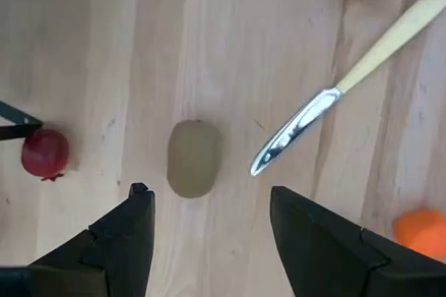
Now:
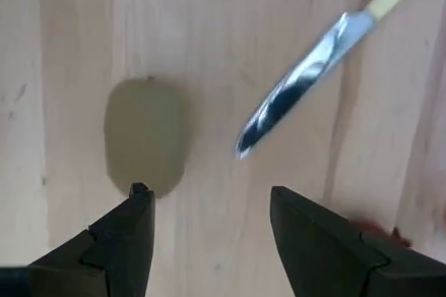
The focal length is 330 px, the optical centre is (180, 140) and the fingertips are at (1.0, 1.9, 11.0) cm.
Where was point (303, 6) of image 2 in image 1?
[296, 82]
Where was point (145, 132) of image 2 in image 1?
[194, 154]
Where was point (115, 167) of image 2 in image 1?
[172, 177]
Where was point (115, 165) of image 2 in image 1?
[172, 175]
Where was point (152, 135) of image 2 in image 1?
[198, 157]
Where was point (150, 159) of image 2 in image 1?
[195, 170]
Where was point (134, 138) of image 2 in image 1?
[187, 158]
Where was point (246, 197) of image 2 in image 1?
[255, 203]
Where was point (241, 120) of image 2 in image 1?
[254, 152]
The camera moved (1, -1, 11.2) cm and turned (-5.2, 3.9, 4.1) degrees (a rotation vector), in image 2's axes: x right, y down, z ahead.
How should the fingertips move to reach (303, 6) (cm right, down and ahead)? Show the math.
Match in image 1: (296, 82)
Lens distortion: small
With the camera's turn undone = (296, 82) rotated by (5.2, -3.9, -4.1) degrees = (268, 45)
Parallax in y = 45 - 6 = 39 px
Pixels from centre = 45 - 140 = -95 px
Depth = (focal length · move down - pixels from centre · move ahead) / parallax = (330 · (-1) - (-95) · 11.2) / 39 = (-330 - (-1064)) / 39 = 734 / 39 = 18.8 cm
Right of the camera = (x - centre x) · depth / focal length = (303 - 180) · 18.8 / 330 = 7.0 cm
Down from the camera = (y - centre y) · depth / focal length = (6 - 140) · 18.8 / 330 = -7.6 cm
Offset = (right, down, depth) - fingertips = (7.0, -7.6, 18.8) - (1.0, 1.9, 11.0) = (6.0, -9.5, 7.8) cm
If I closed now, would that point be between the fingertips? no
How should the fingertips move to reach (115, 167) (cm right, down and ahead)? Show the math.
Match in image 1: (172, 177)
Lens distortion: small
With the camera's turn undone = (172, 177) rotated by (5.2, -3.9, -4.1) degrees = (151, 148)
Parallax in x = 151 - 115 = 36 px
Pixels from centre = 151 - 180 = -29 px
Depth = (focal length · move right - pixels from centre · move ahead) / parallax = (330 · 1 - (-29) · 11.2) / 36 = (330 - (-324.8)) / 36 = 654.8 / 36 = 18.2 cm
Right of the camera = (x - centre x) · depth / focal length = (115 - 180) · 18.2 / 330 = -3.6 cm
Down from the camera = (y - centre y) · depth / focal length = (167 - 140) · 18.2 / 330 = 1.5 cm
Offset = (right, down, depth) - fingertips = (-3.6, 1.5, 18.2) - (1.0, 1.9, 11.0) = (-4.6, -0.4, 7.2) cm
If I closed now, would that point be between the fingertips? no
